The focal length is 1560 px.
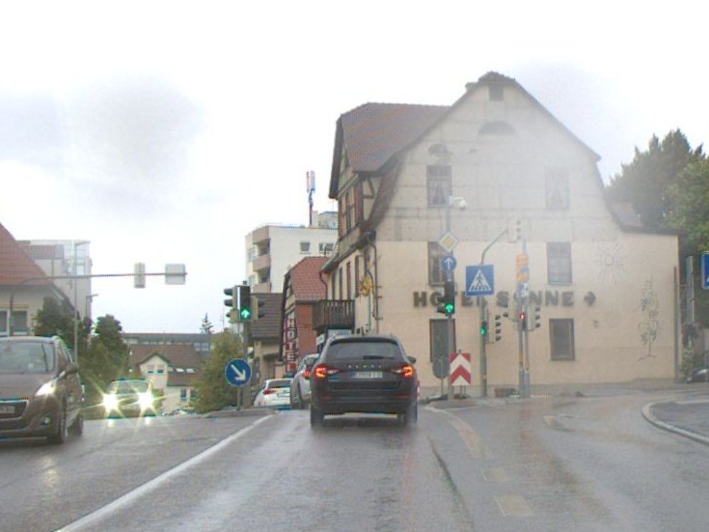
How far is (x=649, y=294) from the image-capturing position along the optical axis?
64908mm

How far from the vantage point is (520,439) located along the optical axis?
1544 inches

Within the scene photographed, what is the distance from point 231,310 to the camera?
1554 inches

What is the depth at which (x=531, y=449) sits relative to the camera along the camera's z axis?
38464 millimetres

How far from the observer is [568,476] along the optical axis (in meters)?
37.6

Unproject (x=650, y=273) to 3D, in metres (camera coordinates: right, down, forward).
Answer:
(12.50, 0.31, 65.06)

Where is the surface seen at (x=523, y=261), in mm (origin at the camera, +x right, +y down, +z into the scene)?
(5944, -173, 54430)

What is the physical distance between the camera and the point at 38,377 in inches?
960

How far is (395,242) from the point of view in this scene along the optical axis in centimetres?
6354

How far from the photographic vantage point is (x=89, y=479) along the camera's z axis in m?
17.0

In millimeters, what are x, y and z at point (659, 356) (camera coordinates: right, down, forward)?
(12808, 3625, 64652)

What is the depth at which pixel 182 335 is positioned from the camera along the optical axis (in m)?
35.2
